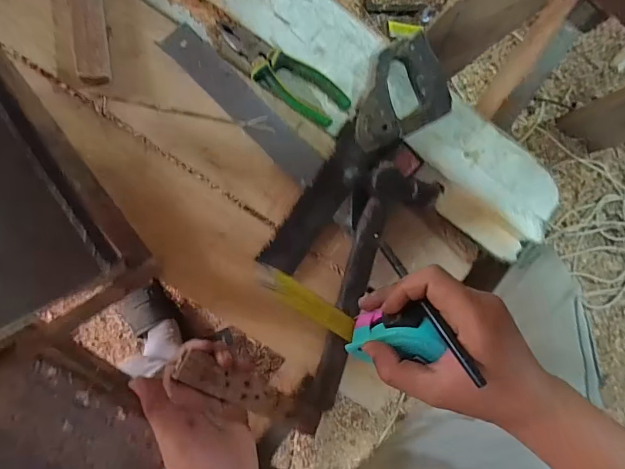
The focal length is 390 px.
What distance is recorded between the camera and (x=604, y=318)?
109.2cm

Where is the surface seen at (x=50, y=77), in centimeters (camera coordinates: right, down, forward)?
(-28.1, -16.8, 42.2)

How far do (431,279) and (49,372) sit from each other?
389mm

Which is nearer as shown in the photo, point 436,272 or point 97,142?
point 436,272

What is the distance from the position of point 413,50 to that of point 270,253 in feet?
0.932

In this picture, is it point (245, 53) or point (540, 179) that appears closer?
point (245, 53)

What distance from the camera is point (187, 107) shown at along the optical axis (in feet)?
1.432

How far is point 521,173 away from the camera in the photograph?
48.8 centimetres

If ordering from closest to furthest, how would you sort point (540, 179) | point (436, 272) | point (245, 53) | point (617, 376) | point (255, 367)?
point (436, 272), point (255, 367), point (245, 53), point (540, 179), point (617, 376)

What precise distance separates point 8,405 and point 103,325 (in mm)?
523

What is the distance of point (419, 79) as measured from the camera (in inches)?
17.92

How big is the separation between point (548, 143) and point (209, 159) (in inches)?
38.34

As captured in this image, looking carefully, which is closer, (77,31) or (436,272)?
(436,272)

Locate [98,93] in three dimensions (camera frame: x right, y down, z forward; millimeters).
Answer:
(-228, -151, 419)

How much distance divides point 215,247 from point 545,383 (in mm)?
331

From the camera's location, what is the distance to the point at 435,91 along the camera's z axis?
458 mm

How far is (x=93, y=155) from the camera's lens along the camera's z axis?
421mm

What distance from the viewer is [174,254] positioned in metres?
0.433

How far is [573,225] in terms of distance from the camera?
1.065 m

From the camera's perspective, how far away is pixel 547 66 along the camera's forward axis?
1.751ft

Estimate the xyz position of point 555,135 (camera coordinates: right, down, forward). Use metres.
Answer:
(0.638, -0.259, 1.030)

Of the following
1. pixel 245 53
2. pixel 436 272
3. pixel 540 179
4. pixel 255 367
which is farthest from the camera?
pixel 540 179

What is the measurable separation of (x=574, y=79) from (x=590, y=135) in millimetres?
198
